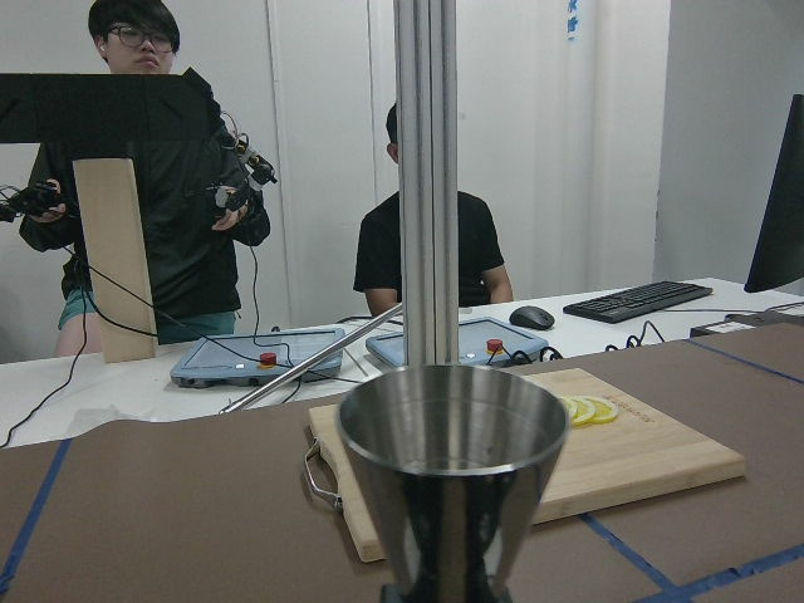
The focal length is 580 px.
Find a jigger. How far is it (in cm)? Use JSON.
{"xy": [454, 446], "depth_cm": 15.3}
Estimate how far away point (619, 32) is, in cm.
242.9
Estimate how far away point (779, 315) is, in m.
1.083
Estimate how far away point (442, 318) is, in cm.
68.3
